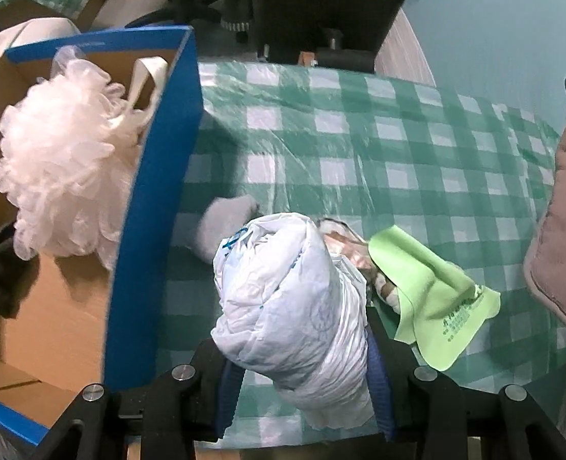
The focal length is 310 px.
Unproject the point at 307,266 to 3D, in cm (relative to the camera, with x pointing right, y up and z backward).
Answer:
(0.7, -0.9, -8.2)

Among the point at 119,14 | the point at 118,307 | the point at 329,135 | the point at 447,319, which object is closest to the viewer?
the point at 118,307

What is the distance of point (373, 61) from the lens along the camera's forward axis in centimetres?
101.6

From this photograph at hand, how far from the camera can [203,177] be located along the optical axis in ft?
0.934

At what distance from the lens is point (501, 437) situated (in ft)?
0.160

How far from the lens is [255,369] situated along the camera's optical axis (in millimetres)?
82

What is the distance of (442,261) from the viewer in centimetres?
23.2

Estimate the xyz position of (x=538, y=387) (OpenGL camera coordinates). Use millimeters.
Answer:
(315, -198, -254)

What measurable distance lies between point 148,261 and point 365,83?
0.304 metres

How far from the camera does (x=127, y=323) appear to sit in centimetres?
16.8

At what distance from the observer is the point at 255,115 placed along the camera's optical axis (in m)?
0.308

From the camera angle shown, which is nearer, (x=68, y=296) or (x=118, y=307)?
(x=118, y=307)

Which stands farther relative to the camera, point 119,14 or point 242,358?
point 119,14

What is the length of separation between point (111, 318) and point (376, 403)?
0.439ft

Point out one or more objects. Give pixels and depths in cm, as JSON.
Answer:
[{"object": "white bath pouf", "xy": [65, 165], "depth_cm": 16.8}, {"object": "green cloth", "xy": [432, 297], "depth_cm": 24.6}, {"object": "blue-walled cardboard box", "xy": [152, 216], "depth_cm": 20.3}, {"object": "grey sock", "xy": [225, 221], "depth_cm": 23.2}]

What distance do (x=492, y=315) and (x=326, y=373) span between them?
287 mm

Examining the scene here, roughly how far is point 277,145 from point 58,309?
26.7 cm

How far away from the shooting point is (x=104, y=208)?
191 mm
